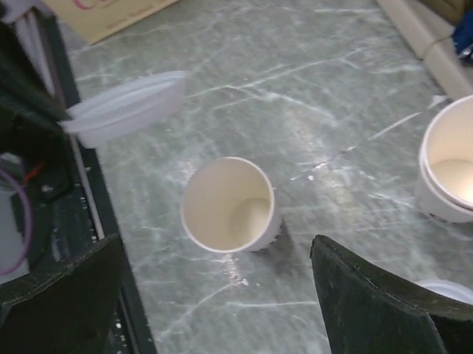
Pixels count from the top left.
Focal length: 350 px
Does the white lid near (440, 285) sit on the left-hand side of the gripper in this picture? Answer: Nope
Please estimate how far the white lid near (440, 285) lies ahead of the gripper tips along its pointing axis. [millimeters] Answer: 68
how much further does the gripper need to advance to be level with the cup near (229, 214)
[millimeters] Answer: 176
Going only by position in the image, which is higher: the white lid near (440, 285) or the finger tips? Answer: The finger tips
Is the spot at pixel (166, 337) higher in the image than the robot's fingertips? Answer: Nope
